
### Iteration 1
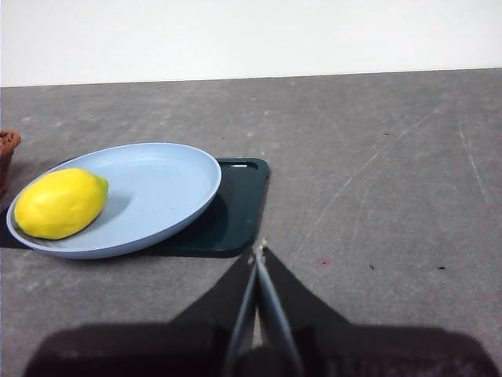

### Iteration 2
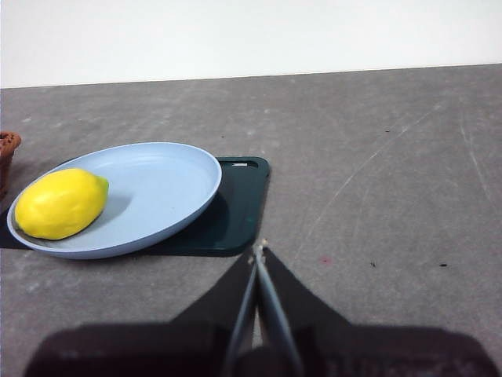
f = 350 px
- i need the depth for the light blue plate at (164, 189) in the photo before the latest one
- Roughly 38.3cm.
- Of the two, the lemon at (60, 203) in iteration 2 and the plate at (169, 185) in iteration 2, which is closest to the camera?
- The lemon.
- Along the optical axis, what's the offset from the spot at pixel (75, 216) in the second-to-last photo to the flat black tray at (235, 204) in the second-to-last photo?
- Roughly 5.0cm.
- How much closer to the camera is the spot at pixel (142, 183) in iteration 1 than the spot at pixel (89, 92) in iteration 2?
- 33.6cm.
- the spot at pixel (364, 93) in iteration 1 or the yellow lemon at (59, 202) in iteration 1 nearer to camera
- The yellow lemon at (59, 202) in iteration 1.
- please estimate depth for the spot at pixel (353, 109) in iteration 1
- Roughly 56.1cm.
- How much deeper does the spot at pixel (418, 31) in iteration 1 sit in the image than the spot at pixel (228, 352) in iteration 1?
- Roughly 59.0cm.
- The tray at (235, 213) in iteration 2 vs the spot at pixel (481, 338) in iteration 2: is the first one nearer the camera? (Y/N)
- N.
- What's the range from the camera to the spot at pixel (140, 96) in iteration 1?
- Roughly 68.6cm.
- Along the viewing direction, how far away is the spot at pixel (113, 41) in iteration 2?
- Roughly 73.9cm.
